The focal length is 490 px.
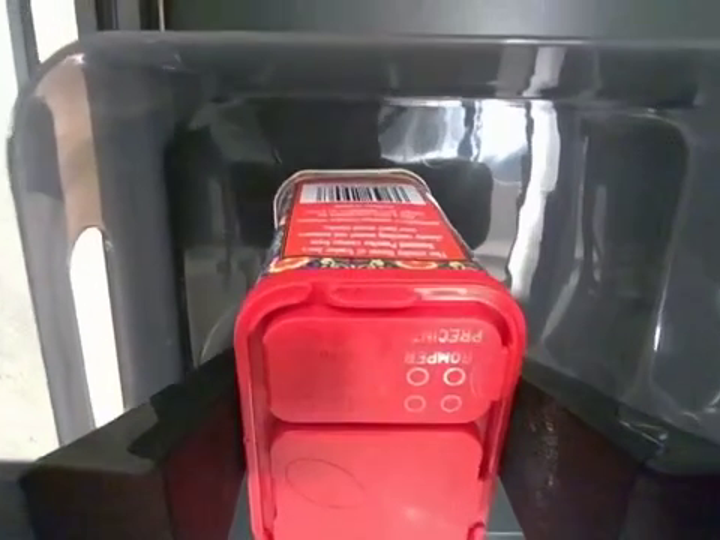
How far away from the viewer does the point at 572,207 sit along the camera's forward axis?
17.9 cm

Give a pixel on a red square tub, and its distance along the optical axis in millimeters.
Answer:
[371,377], 77 millimeters

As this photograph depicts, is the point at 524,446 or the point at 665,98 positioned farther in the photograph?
the point at 665,98

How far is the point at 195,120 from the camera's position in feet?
0.52

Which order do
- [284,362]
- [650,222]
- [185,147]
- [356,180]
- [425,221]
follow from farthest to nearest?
1. [650,222]
2. [185,147]
3. [356,180]
4. [425,221]
5. [284,362]

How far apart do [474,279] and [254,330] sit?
35 mm

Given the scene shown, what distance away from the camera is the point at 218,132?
0.524ft

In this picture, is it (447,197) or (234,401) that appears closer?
(234,401)

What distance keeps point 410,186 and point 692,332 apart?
14.5 cm

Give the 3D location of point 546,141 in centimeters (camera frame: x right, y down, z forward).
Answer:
(6.3, -4.4, 17.1)

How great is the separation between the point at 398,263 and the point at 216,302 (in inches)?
4.48

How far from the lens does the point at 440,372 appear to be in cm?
7.8

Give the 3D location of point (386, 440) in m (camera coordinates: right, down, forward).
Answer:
(0.004, 0.028, 0.081)

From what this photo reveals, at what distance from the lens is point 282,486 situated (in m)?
0.08

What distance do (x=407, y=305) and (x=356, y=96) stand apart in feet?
0.35

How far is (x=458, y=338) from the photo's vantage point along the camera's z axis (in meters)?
0.08

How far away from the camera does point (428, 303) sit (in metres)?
0.08

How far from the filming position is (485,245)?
0.594 ft
